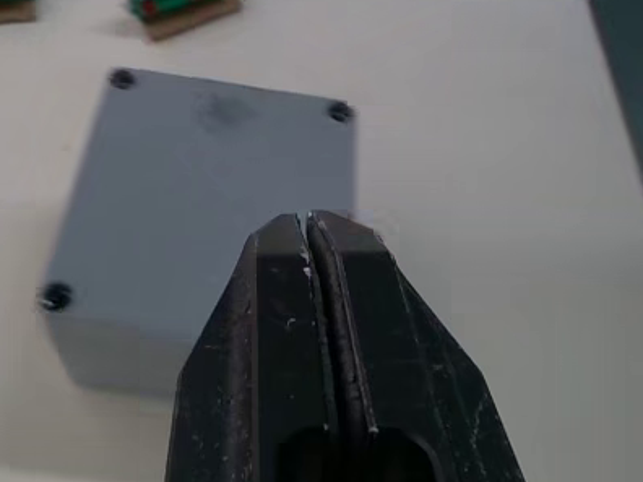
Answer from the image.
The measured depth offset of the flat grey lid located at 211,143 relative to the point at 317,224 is 7.8 centimeters.
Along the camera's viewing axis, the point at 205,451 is 5.9 centimeters out.
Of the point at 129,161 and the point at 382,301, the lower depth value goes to the point at 382,301.
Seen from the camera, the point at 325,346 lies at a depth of 6.8 centimeters.
